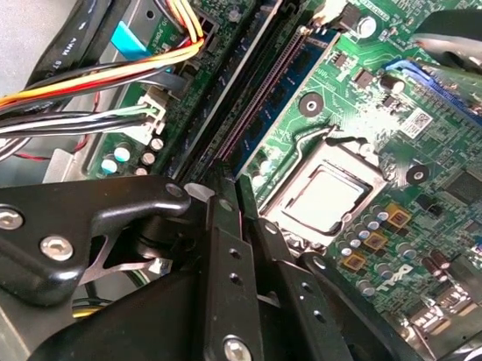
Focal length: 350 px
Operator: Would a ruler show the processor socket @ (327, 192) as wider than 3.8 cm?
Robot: Yep
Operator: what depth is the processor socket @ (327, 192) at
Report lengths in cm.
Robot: That's 18.7 cm.
